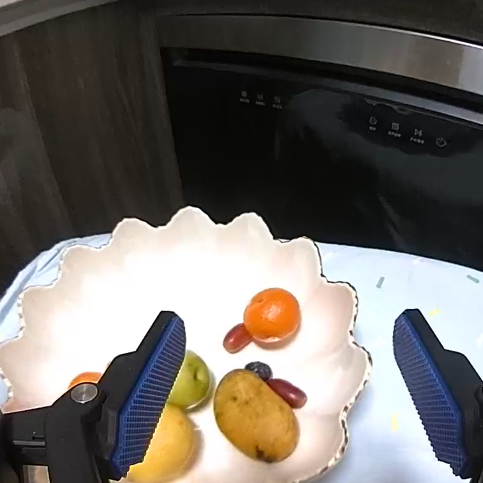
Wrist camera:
(1) Looking at the picture, what's the actual width of the orange at pixel x=270, y=317 (inches)? Digits only.
Solution: 1.8
(2) Camera distance of the orange at pixel x=270, y=317 (inches)? Digits only.
Solution: 11.2
